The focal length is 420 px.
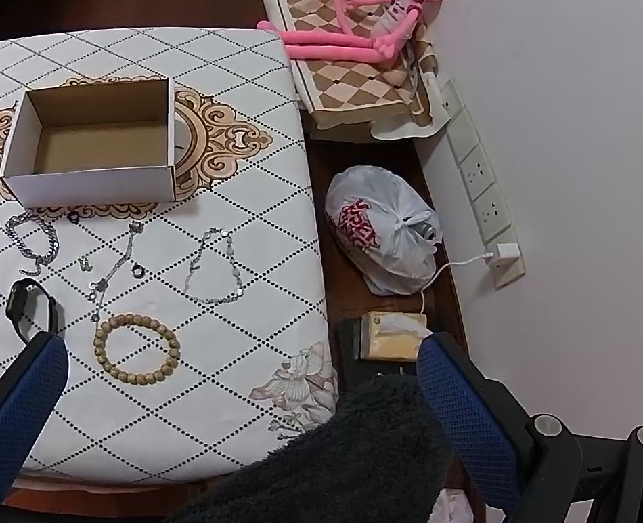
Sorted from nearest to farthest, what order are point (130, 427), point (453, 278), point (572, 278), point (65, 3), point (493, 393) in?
point (493, 393) → point (130, 427) → point (572, 278) → point (453, 278) → point (65, 3)

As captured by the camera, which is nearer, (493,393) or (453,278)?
(493,393)

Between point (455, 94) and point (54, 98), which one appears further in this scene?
point (455, 94)

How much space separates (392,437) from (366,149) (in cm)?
83.6

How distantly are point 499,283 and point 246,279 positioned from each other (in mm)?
551

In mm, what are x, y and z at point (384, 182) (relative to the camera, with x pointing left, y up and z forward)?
(-141, 170, 906)

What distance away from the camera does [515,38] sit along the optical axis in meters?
0.621

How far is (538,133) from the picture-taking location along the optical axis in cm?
62.6

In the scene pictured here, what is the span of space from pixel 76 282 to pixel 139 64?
0.319 meters

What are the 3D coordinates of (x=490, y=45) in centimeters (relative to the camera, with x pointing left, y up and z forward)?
(-34.8, 40.0, 68.8)

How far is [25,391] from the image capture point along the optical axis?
7.4 cm

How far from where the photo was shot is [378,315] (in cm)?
84.8

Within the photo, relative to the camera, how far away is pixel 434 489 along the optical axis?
1.062 feet

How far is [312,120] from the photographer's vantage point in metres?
0.867

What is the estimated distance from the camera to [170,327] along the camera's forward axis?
0.387 metres

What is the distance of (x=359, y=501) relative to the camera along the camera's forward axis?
31.4cm

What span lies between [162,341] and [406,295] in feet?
2.206

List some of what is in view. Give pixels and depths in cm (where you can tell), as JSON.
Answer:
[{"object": "silver link bracelet", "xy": [215, 267]}, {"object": "plastic bag", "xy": [385, 230], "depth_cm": 80.7}, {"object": "pink plush toy", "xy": [401, 30], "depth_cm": 79.0}, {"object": "pendant", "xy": [114, 269], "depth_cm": 38.9}, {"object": "chunky silver chain bracelet", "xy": [35, 240]}, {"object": "black watch band", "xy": [33, 307]}]
